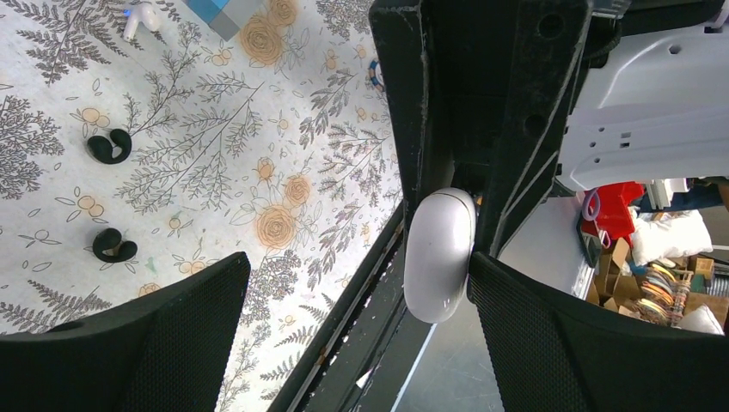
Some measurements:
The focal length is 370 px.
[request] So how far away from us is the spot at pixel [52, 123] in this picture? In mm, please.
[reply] 242
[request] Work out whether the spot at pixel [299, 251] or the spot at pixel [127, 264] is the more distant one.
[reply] spot at pixel [299, 251]
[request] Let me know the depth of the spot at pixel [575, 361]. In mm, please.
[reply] 75
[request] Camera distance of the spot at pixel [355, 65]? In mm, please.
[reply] 407
